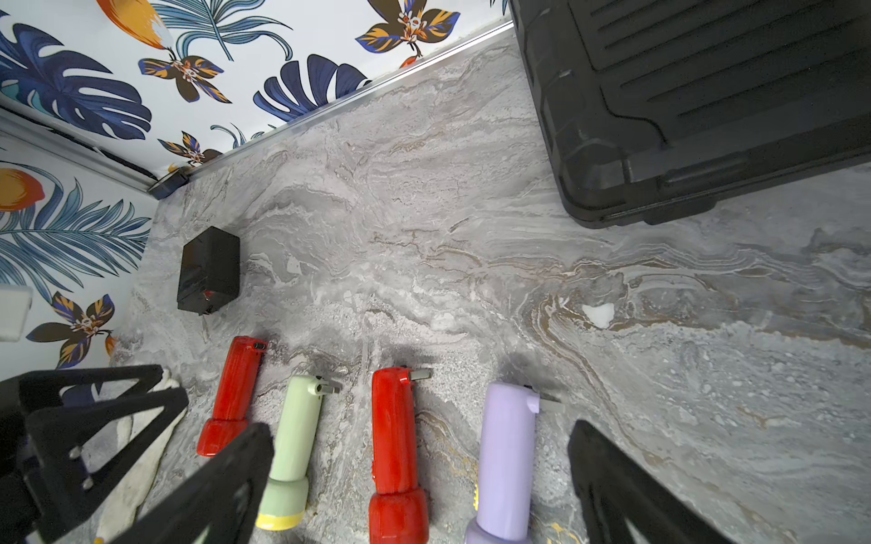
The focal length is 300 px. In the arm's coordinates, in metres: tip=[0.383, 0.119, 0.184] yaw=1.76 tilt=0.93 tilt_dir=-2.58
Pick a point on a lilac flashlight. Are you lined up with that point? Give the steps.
Lilac flashlight: pixel (500, 526)
Where the gripper would land if lowered straight down: (511, 418)
Offset right in the picture ≈ -0.014 m
Offset up in the picture ≈ -0.061 m
Picture right, in the arm's axes = (cos(yaw), sin(yaw)) = (cos(1.76), sin(1.76)) = (-0.188, 0.982)
Picture up, in the arm's axes = (-sin(yaw), cos(yaw)) = (-0.982, -0.188)
Move = offset right * picture right + offset up * picture up = -0.014 * (-0.188, 0.982) + (-0.061) * (-0.982, -0.188) = (0.063, -0.002) m
New position = tip + move = (0.383, 0.119) + (0.063, -0.002) = (0.446, 0.117) m
Length of the move = sqrt(0.063^2 + (-0.002)^2) = 0.063 m
Lined up (within 0.02 m)? 0.063 >= 0.02, so no
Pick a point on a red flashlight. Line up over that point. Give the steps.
Red flashlight: pixel (228, 422)
Where the gripper would land if lowered straight down: (511, 418)
Offset right in the picture ≈ -0.315 m
Offset up in the picture ≈ -0.015 m
Picture right, in the arm's axes = (cos(yaw), sin(yaw)) = (cos(1.76), sin(1.76)) = (-0.188, 0.982)
Picture up, in the arm's axes = (-sin(yaw), cos(yaw)) = (-0.982, -0.188)
Move = offset right * picture right + offset up * picture up = -0.315 * (-0.188, 0.982) + (-0.015) * (-0.982, -0.188) = (0.074, -0.307) m
New position = tip + move = (0.383, 0.119) + (0.074, -0.307) = (0.457, -0.188) m
Length of the move = sqrt(0.074^2 + (-0.307)^2) = 0.316 m
Already lined up (within 0.02 m)? 0.316 >= 0.02, so no
